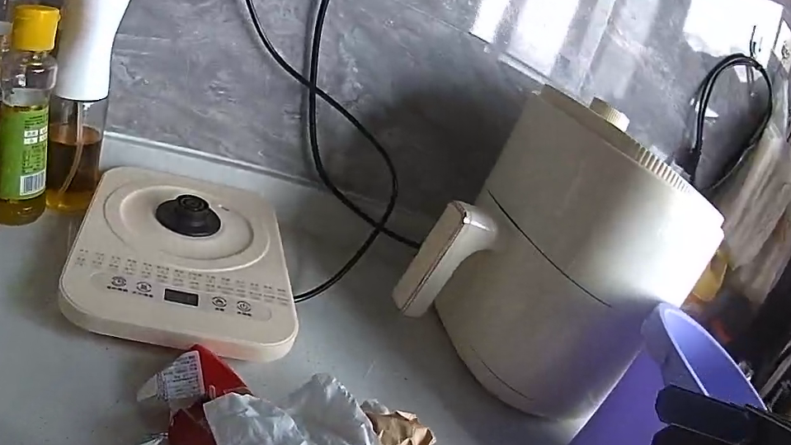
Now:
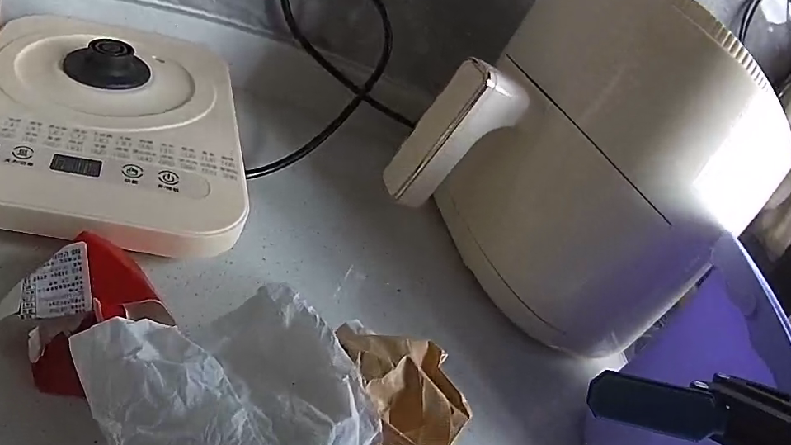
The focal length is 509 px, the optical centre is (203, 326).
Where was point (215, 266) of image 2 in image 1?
[277, 366]
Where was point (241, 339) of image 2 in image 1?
[303, 406]
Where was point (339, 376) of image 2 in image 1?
[359, 424]
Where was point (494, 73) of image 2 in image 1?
[470, 211]
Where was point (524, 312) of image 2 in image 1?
[505, 388]
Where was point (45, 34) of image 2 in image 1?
[138, 185]
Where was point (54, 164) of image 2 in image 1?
[166, 296]
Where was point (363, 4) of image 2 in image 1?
[376, 153]
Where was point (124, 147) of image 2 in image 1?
[211, 284]
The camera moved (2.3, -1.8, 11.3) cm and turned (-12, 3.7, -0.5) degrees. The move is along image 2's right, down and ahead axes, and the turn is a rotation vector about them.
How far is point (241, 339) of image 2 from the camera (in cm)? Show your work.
Match in image 1: (303, 406)
Lens distortion: small
With the camera's turn undone = (303, 406) rotated by (12, -3.7, 0.5) degrees = (268, 299)
Disparity in y = 299 - 339 = -40 px
Pixels from centre = 299 - 326 = -27 px
Depth = (focal length · move down - pixels from centre · move ahead) / disparity = (509 · (-1.8) - (-27) · 11.3) / (-40) = (-916.2 - (-305.1)) / (-40) = -611.1 / (-40) = 15.3 cm
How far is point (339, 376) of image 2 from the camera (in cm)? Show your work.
Match in image 1: (359, 424)
Lens distortion: small
With the camera's turn undone = (359, 424) rotated by (12, -3.7, 0.5) degrees = (321, 317)
Disparity in y = 317 - 376 = -59 px
Pixels from centre = 317 - 326 = -9 px
Depth = (focal length · move down - pixels from centre · move ahead) / disparity = (509 · (-1.8) - (-9) · 11.3) / (-59) = (-916.2 - (-101.7)) / (-59) = -814.5 / (-59) = 13.8 cm
